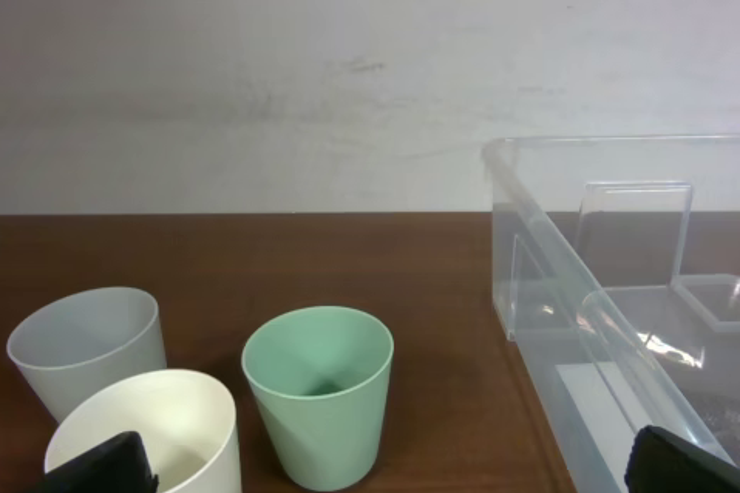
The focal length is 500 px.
the grey cup side relative to gripper (left/right): Left.
forward gap from fingertips along the approach axis to the grey cup: 0.196 meters.
